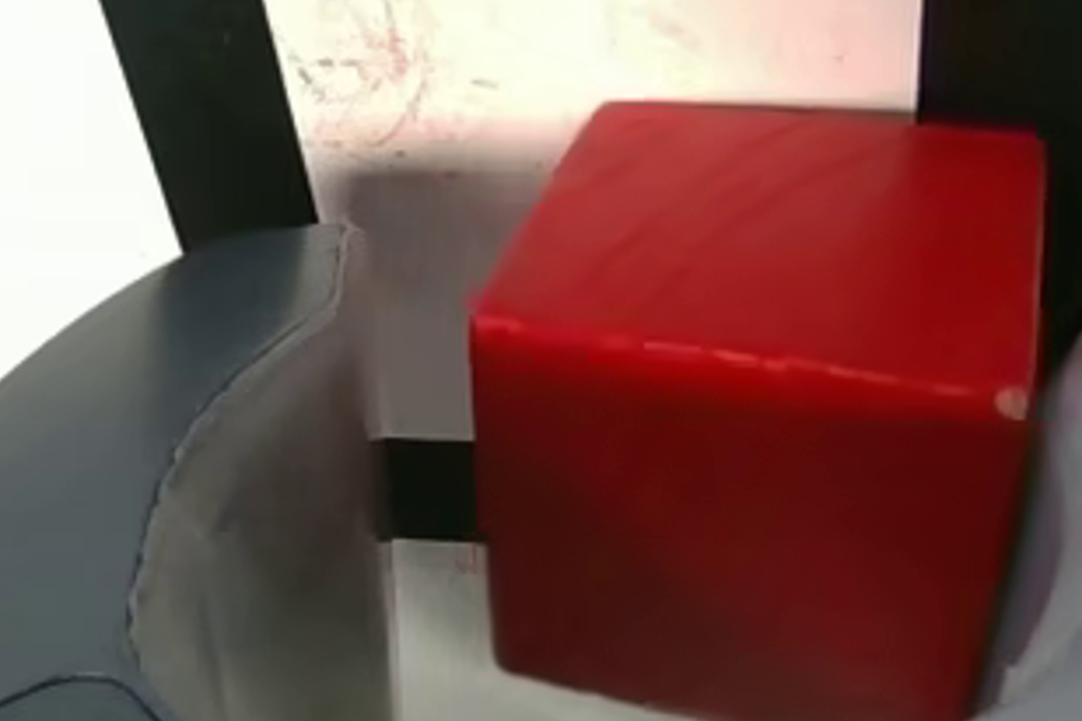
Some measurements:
1. Would you mind estimating how wide the red cube is (millimetres)?
41
2. What's the camera's distance to the red cube (millimetres)?
103
